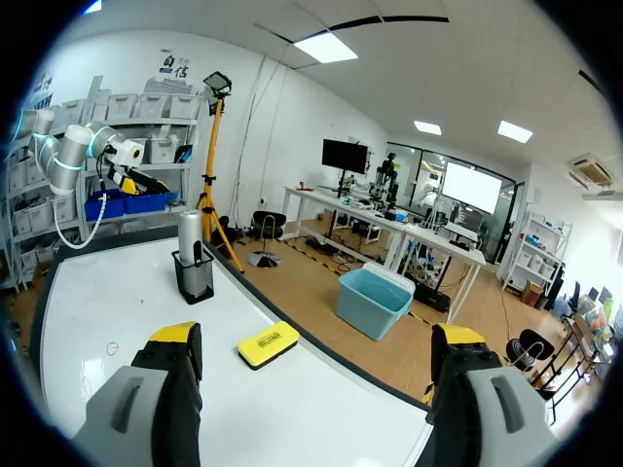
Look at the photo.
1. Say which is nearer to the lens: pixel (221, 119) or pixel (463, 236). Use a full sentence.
Of pixel (221, 119) and pixel (463, 236), the shallower in depth is pixel (463, 236).
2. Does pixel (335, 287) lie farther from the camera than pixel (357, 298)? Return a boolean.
true
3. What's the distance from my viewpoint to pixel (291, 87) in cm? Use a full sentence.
Pixel (291, 87) sits 254 centimetres from the camera.
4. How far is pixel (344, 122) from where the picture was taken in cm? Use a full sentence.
In this image, the depth of pixel (344, 122) is roughly 371 centimetres.
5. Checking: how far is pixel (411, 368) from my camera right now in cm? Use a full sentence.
The camera is separated from pixel (411, 368) by 111 centimetres.
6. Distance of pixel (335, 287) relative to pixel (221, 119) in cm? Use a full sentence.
The estimated distance from pixel (335, 287) to pixel (221, 119) is 239 centimetres.
